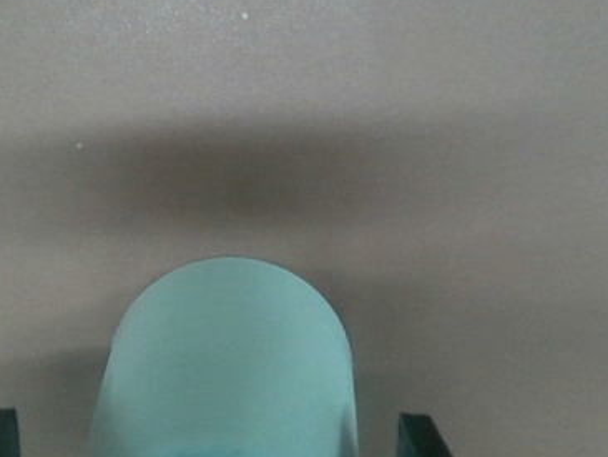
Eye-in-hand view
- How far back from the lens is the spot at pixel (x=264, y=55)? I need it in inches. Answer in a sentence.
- In camera coordinates, the spot at pixel (x=264, y=55) has a depth of 7 in.
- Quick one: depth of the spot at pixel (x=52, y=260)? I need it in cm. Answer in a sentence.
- Along the camera's viewing axis, the spot at pixel (x=52, y=260) is 19 cm out.
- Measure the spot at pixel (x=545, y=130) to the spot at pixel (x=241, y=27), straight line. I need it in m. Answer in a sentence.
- In the real scene, the spot at pixel (x=545, y=130) and the spot at pixel (x=241, y=27) are separated by 0.09 m, point to point.
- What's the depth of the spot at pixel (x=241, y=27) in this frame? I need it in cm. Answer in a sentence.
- In this image, the depth of the spot at pixel (x=241, y=27) is roughly 17 cm.
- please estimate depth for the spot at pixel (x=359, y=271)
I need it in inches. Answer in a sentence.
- In this image, the depth of the spot at pixel (x=359, y=271) is roughly 8 in.
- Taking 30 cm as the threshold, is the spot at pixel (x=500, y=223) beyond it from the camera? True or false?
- False
